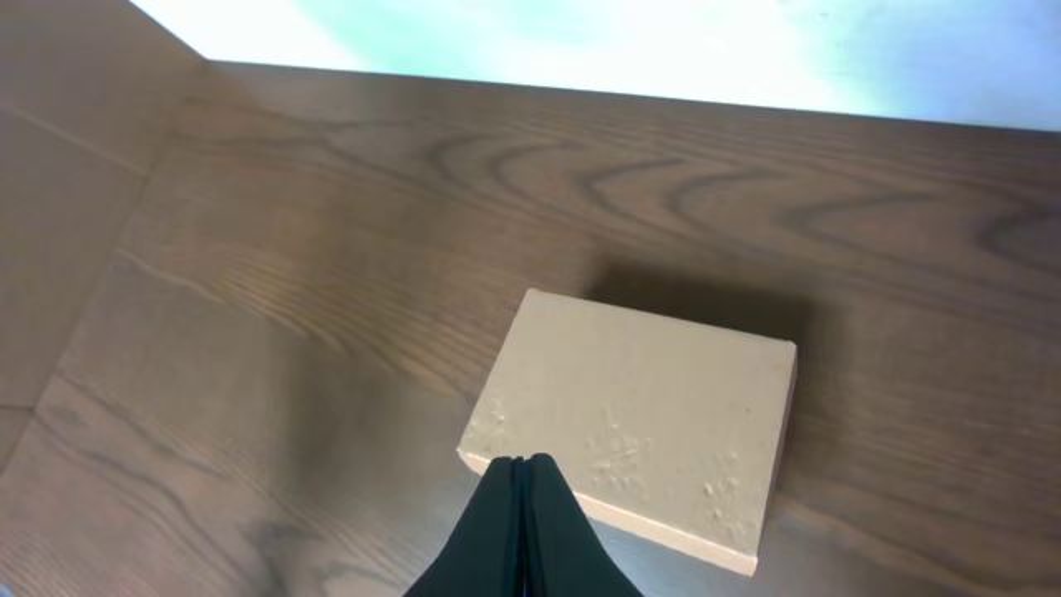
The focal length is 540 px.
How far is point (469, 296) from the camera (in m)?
0.565
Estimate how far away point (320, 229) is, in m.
0.677
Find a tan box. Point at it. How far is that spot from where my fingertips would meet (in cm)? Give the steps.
Where the fingertips would meet: at (524, 493), depth ≈ 9.5 cm
Tan box: at (627, 390), depth ≈ 37.4 cm
Forward = object depth − fingertip depth = 37.4 − 9.5 = 27.9 cm
Right of the fingertips ≈ 7.1 cm
Down from the fingertips ≈ 3.1 cm
Distance = √(forward² + right² + down²) = √(27.9² + 7.1² + 3.1²) = 29.0 cm
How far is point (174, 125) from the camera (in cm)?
87.0
